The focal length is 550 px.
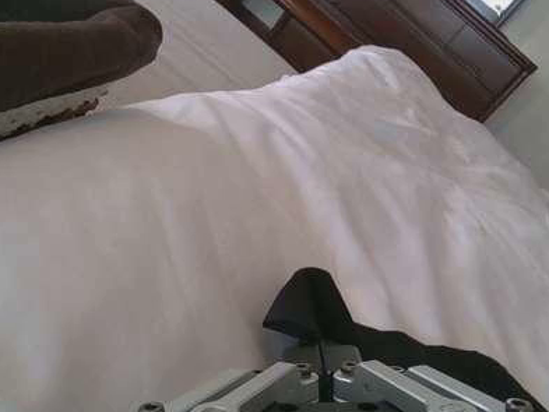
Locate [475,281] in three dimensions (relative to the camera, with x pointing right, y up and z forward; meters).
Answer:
(0.168, -0.063, 0.452)

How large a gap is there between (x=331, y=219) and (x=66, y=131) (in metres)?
0.171

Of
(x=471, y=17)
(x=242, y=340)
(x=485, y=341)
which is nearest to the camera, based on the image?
(x=242, y=340)

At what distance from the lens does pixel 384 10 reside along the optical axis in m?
2.706

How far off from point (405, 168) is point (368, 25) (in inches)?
92.69

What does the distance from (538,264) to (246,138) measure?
45.1cm

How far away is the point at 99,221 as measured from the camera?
0.589 ft

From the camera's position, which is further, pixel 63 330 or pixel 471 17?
pixel 471 17

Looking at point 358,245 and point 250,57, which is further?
point 250,57

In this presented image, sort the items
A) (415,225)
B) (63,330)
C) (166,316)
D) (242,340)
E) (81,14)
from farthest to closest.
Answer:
1. (415,225)
2. (81,14)
3. (242,340)
4. (166,316)
5. (63,330)

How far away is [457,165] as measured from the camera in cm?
82.9

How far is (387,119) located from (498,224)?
0.189 m

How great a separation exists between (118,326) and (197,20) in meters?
1.108

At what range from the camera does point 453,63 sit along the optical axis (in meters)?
2.685

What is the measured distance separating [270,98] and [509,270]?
288mm

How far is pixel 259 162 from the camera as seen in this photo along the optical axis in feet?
1.123

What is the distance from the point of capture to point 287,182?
0.344m

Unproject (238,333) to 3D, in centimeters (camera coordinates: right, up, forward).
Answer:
(-1.3, -4.5, 19.5)

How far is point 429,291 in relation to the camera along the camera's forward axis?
37.7cm

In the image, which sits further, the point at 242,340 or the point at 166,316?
the point at 242,340

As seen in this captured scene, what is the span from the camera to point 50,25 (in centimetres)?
22.7

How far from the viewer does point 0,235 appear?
14.9 centimetres

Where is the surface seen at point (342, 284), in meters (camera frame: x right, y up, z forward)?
(0.038, -0.043, 0.302)
